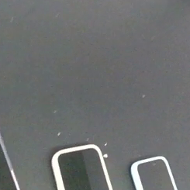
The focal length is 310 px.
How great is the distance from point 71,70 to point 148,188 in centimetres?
21.4

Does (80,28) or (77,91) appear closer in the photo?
(77,91)

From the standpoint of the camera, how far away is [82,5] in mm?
557

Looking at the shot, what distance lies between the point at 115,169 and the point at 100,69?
0.168 meters

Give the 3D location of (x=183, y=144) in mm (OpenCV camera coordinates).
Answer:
(164, 92, 561)

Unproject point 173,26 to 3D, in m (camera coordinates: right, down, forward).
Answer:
(0.184, -0.160, 0.714)

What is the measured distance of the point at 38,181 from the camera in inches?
14.76

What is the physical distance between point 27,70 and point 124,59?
0.200 meters

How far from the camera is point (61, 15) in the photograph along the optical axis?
20.33 inches

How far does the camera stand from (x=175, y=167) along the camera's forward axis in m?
0.524

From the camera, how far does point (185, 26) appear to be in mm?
751

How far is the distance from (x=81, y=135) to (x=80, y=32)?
18.5 centimetres

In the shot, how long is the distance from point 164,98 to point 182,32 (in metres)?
0.225

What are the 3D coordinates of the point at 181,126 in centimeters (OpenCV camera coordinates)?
(16.4, 6.1, 57.7)

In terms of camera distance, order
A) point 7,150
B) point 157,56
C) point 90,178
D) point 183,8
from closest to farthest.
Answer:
point 7,150
point 90,178
point 157,56
point 183,8

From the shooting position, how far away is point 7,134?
1.237 feet

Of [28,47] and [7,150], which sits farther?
[28,47]

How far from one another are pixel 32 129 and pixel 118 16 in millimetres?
315

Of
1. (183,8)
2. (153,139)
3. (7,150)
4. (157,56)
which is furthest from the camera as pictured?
(183,8)

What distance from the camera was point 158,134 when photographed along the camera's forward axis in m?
0.533

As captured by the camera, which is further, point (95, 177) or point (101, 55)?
point (101, 55)

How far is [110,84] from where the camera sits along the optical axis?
0.515 m

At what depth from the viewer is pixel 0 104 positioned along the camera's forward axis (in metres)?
0.388
